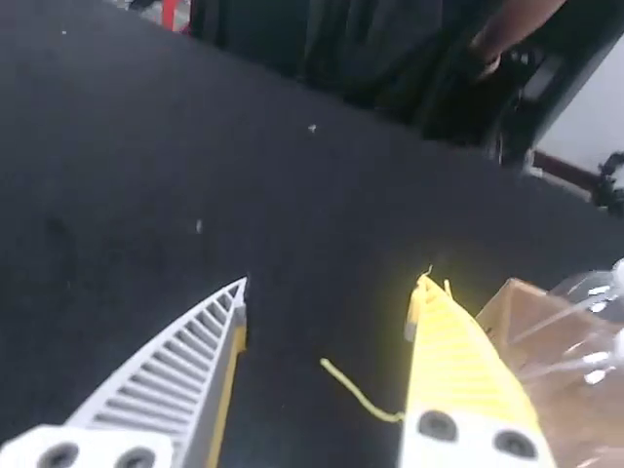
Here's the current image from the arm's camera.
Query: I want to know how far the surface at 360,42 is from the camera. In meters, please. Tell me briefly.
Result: From the viewpoint of this photo, the surface at 360,42 is 0.552 m away.
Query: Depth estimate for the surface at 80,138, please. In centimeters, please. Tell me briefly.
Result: In camera coordinates, the surface at 80,138 has a depth of 34.1 cm.
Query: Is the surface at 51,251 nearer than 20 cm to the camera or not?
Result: no
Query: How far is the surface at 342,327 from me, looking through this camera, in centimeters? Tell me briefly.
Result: Seen from the camera, the surface at 342,327 lies at a depth of 27.3 cm.
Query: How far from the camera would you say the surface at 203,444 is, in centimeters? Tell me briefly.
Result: In camera coordinates, the surface at 203,444 has a depth of 8.5 cm.
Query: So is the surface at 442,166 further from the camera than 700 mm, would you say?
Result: no
